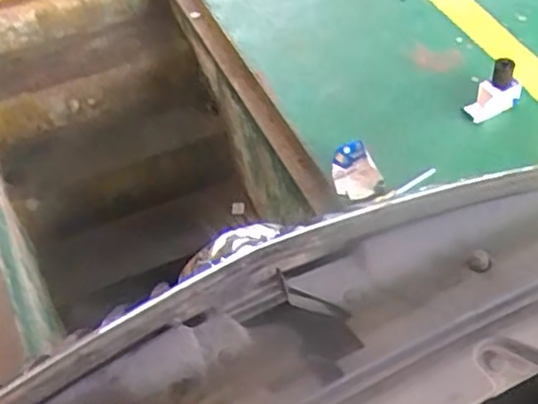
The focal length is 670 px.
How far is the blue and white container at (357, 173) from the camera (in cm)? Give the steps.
Edges: (356, 139), (356, 201)
Real size ≈ 16.7 cm
Size in pixels = 201 - 139 = 62 px
Depth = focal length * real size / size in pixels = 670 * 16.7 / 62 = 180.5 cm
